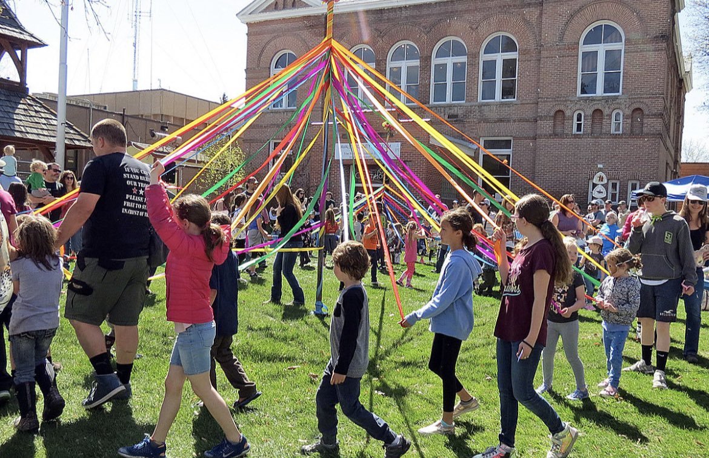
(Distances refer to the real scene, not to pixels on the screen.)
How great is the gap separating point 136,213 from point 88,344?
3.11 feet

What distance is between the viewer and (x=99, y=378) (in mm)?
3904

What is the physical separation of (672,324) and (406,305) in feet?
11.7

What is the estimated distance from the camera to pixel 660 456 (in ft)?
12.3

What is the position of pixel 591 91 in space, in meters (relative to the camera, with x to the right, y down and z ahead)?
(7.72, -4.49, 18.80)

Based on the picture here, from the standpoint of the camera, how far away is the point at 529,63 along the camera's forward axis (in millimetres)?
19281

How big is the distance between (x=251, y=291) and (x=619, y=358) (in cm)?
522

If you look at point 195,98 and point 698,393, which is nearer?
point 698,393

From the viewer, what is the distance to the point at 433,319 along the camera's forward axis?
3.89 metres

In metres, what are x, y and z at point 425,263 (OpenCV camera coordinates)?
(1.75, 0.86, 14.27)

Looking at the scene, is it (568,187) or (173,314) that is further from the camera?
(568,187)

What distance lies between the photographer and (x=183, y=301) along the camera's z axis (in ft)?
10.6

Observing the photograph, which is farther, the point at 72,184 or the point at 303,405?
the point at 72,184

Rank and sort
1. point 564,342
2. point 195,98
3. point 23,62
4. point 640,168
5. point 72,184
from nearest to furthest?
point 564,342, point 72,184, point 23,62, point 640,168, point 195,98

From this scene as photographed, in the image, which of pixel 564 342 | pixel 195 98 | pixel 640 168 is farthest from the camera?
pixel 195 98

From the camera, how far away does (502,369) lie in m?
3.52

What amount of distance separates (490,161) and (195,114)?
21563mm

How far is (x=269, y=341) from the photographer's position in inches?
228

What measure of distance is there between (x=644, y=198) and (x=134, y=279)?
4345mm

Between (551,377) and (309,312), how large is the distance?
3.26 meters

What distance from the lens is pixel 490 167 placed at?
20.6 m

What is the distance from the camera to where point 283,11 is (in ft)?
72.9

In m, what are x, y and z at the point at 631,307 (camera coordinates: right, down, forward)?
(2.31, 0.65, 4.80)
